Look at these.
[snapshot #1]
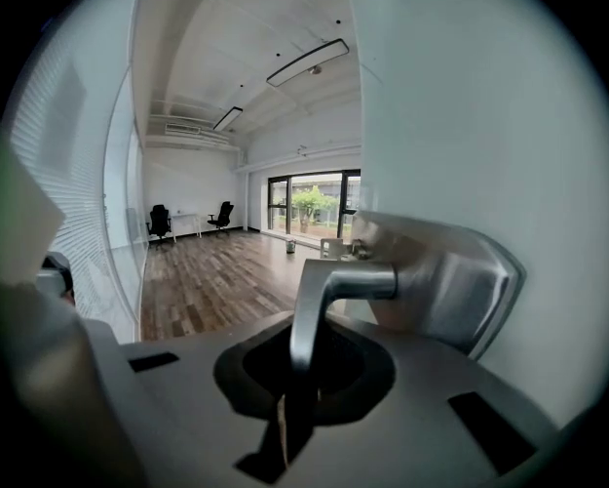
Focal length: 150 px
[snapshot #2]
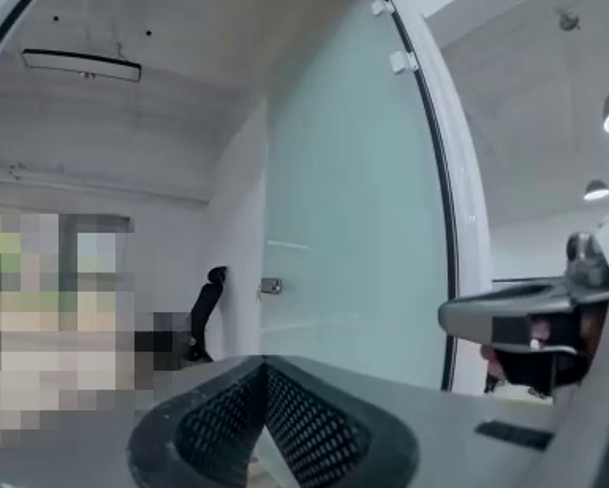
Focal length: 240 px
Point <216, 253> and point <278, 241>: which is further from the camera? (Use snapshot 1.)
point <278, 241>

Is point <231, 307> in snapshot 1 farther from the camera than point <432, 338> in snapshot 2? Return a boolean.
true

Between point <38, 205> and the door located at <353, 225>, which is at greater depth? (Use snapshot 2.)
point <38, 205>

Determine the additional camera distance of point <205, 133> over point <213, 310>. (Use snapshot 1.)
1.80 m

